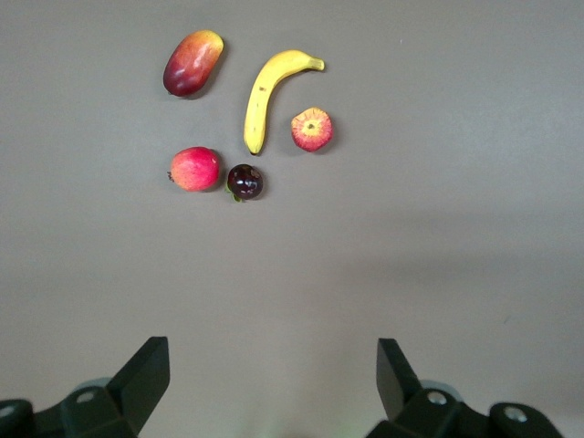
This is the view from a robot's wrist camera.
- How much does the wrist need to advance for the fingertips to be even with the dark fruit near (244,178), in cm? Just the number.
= 43.1
